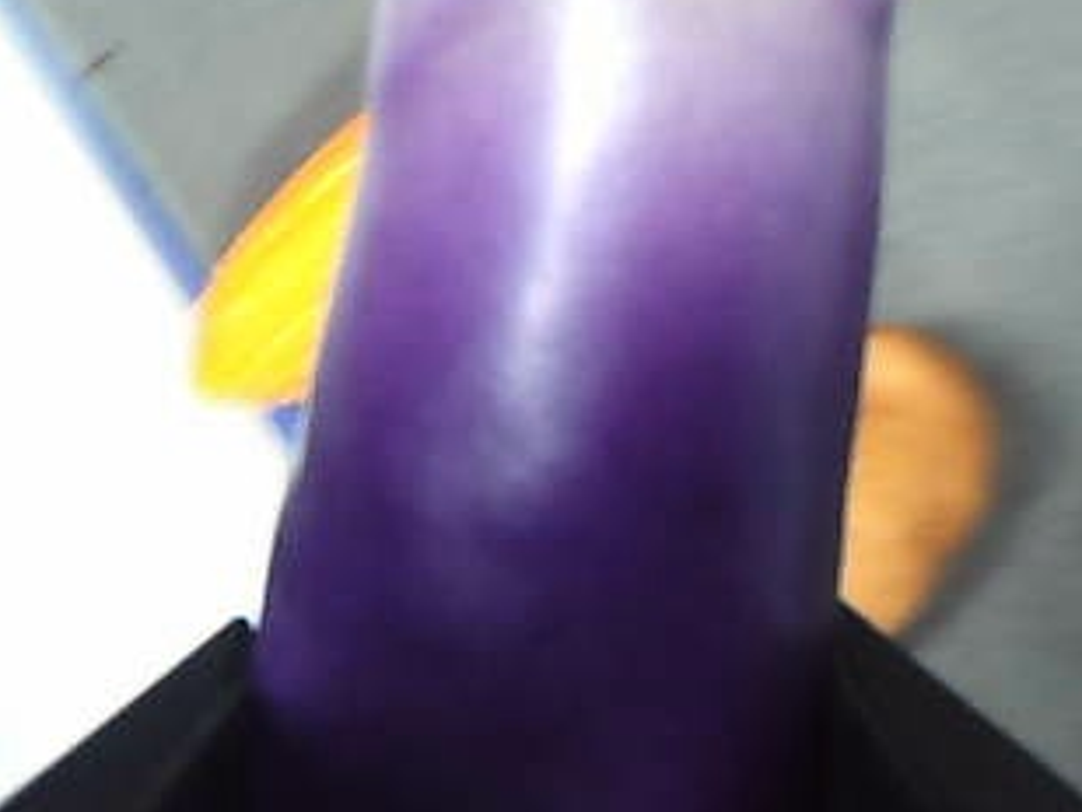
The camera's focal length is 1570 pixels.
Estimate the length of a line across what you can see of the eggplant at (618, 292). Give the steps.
Physical size ≈ 3.4 cm
Opposite edges: (342, 271), (866, 312)
Apparent size = √((866 - 342)² + (312 - 271)²) = 526 px
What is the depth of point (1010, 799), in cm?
9.0
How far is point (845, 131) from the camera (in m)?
0.100
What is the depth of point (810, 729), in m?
0.104
